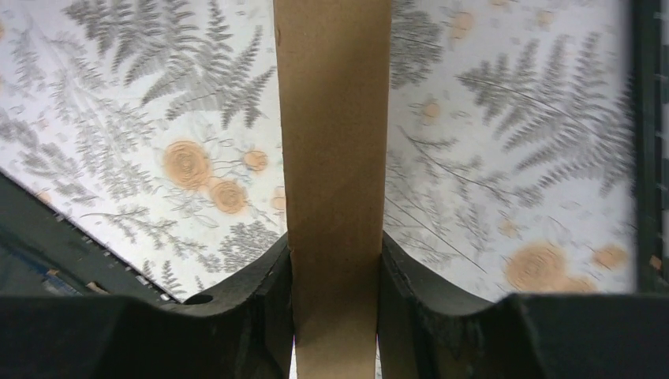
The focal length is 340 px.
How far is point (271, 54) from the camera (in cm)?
24.1
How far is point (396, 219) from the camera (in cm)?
27.0
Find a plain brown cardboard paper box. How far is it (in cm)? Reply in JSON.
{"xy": [333, 31], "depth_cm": 8.9}
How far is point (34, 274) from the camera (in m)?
0.313
